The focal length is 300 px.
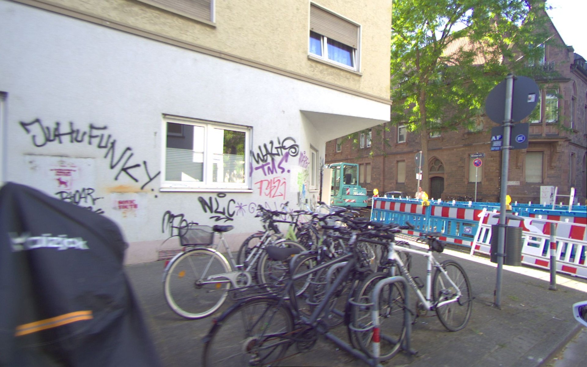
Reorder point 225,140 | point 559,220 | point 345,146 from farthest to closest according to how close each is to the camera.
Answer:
1. point 345,146
2. point 225,140
3. point 559,220

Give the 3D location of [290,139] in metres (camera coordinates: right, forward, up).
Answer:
(-0.13, 7.14, 1.05)

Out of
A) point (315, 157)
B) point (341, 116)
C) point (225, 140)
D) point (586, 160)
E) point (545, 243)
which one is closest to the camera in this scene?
point (545, 243)

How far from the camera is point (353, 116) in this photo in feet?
28.8

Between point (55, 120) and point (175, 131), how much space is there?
561 centimetres

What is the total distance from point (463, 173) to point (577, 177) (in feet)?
30.2

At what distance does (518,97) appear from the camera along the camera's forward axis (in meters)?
3.76

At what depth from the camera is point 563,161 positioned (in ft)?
63.4

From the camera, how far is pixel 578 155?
22.9m

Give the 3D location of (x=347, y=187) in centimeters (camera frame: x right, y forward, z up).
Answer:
(238, 1376, -7)

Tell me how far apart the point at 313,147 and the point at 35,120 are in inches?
295

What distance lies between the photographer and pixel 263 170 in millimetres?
6721

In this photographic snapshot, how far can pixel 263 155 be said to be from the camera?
266 inches

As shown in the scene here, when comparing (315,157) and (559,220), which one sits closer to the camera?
(559,220)

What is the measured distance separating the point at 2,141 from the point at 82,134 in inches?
37.0

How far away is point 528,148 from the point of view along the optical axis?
19.9 m

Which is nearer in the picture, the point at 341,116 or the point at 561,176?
the point at 341,116

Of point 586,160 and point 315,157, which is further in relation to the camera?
point 586,160

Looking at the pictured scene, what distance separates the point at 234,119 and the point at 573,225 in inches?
264

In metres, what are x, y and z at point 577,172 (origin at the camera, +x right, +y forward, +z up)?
(20.57, 21.96, 0.97)

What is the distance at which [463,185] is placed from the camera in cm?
2246

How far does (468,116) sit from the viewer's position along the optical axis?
13.8 meters

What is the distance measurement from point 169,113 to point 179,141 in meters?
4.89
